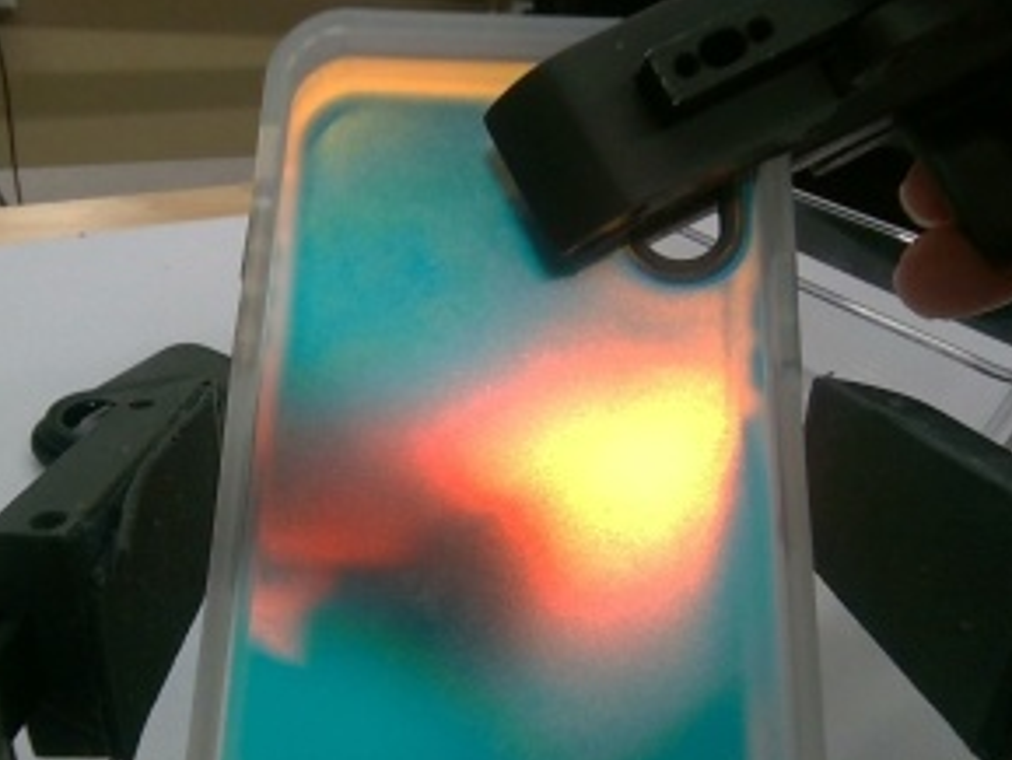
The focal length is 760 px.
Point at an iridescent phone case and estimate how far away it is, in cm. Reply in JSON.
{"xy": [509, 611], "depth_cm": 8.3}
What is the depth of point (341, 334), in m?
0.09
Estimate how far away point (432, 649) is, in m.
0.08
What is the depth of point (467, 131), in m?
0.10
